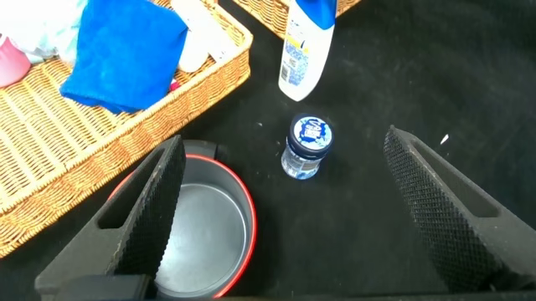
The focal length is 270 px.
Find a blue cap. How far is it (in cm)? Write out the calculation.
Position in the image: (310, 139)
Endpoints: (289, 132), (331, 142)
Span in pixels = √((331 − 289)² + (142 − 132)²) = 43 px
Real span ≈ 4.4 cm
Depth = focal length × real span ÷ span in pixels = 270 × 4.4 ÷ 43 = 27.6 cm
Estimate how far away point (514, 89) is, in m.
0.433
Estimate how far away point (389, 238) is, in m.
0.317
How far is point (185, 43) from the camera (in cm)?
37.7
